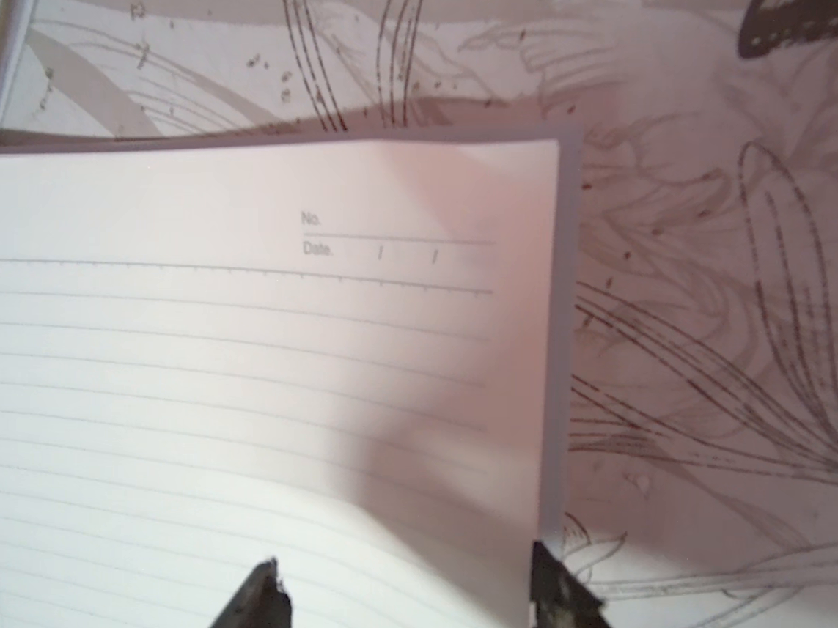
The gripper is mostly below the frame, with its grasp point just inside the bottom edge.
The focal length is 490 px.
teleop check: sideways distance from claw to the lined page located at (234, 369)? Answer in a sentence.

Measured sideways from the fingers, the position of the lined page is 0.042 m left.

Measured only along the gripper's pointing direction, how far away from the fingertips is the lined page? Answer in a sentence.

Along where the gripper points, the separation between its tips and the lined page is 0.038 m.

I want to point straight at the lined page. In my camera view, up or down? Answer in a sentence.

The gripper, to aim squarely at the lined page, must move in the image up.

